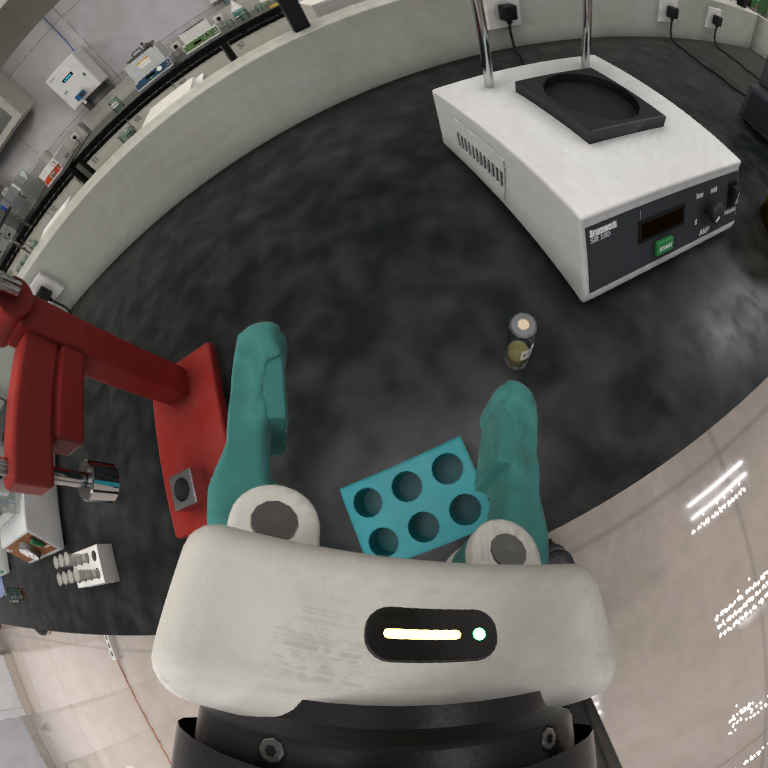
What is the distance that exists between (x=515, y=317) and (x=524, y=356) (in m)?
0.042

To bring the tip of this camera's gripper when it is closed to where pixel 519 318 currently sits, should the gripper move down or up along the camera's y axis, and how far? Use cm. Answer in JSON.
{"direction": "up", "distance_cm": 4.5}

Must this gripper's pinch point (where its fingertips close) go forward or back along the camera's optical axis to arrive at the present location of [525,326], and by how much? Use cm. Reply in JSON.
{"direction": "forward", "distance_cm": 11.7}

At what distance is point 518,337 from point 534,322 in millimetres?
17

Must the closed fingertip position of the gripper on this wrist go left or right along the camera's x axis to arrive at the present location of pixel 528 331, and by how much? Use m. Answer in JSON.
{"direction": "right", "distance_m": 0.102}

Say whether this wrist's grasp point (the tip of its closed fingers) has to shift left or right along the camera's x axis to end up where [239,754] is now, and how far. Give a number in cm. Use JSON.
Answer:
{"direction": "left", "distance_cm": 1.9}

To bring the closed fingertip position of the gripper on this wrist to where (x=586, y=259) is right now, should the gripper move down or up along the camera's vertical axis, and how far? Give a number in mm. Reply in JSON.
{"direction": "up", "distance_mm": 104}

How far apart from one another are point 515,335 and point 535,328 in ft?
0.053

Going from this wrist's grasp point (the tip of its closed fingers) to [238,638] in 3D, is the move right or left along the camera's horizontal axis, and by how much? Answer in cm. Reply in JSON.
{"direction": "left", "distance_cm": 2.0}

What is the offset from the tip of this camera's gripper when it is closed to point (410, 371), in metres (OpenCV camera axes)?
(0.023, -0.009, 0.213)

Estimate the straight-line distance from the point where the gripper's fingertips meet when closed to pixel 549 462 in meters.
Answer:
0.220

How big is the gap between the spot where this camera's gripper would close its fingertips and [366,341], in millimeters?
240

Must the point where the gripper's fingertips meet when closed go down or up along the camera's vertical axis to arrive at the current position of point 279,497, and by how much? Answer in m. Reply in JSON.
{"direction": "down", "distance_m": 0.026}

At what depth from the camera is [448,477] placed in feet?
0.971

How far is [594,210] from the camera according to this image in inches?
8.77

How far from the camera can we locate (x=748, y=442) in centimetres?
79.3

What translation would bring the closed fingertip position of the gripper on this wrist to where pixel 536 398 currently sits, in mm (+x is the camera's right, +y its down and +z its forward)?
(134, 16, 172)

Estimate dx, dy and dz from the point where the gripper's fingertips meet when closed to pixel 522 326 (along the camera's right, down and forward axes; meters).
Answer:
(0.098, -0.039, 0.117)

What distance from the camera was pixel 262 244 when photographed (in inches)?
17.68

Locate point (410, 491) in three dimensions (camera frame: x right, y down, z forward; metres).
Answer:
(0.023, 0.095, 0.302)
